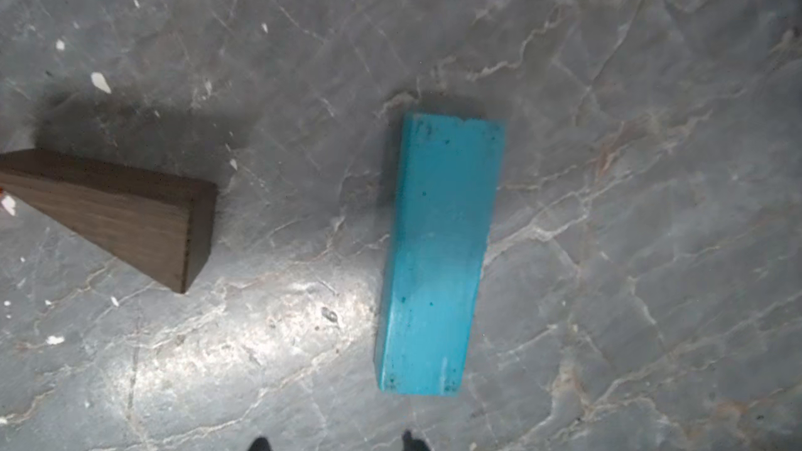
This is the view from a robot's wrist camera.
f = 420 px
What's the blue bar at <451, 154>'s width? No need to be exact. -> 30 mm
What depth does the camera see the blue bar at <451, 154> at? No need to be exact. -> 129 mm
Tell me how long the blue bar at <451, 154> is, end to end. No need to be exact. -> 88 mm
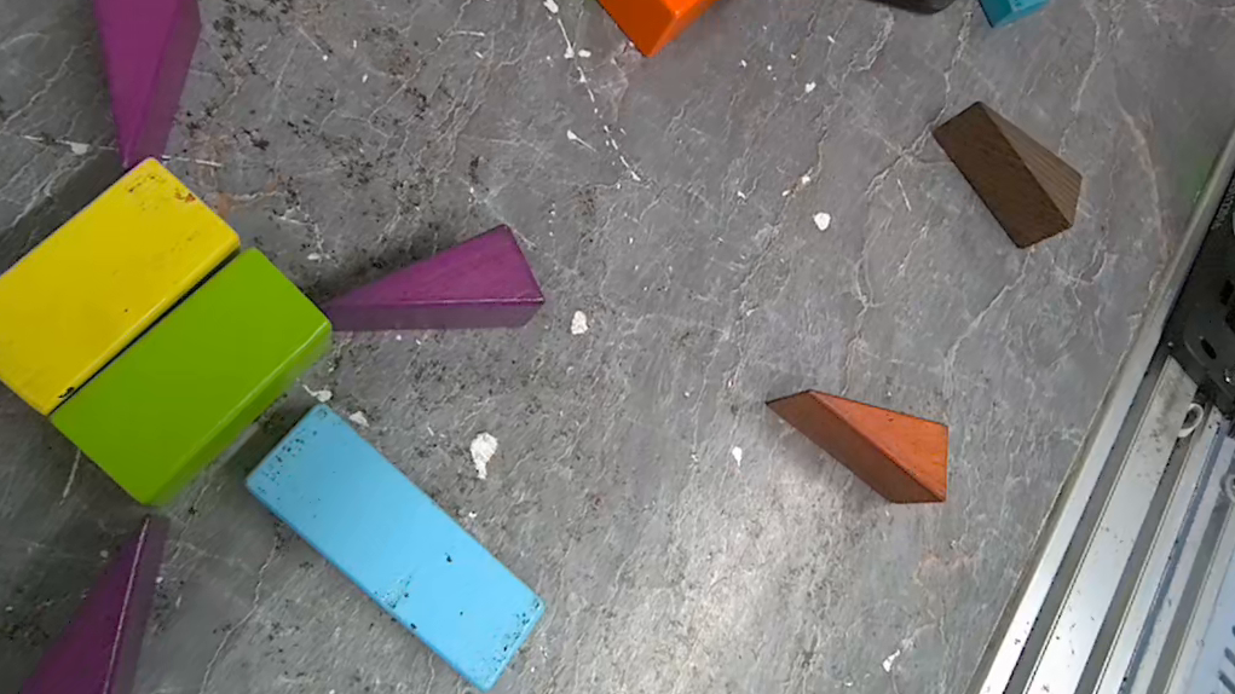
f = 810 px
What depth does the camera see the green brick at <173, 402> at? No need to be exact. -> 199 mm
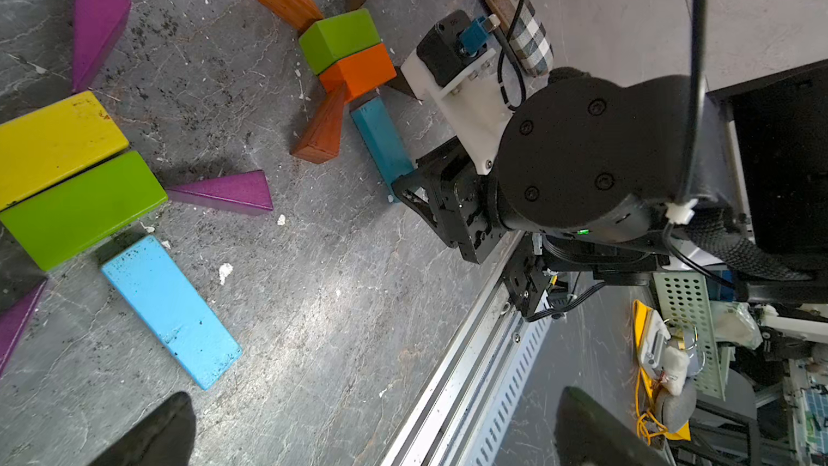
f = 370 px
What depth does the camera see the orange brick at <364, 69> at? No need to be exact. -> 300 mm
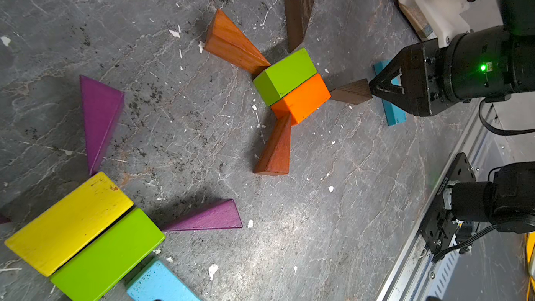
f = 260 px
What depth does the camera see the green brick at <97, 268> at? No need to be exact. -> 166 mm
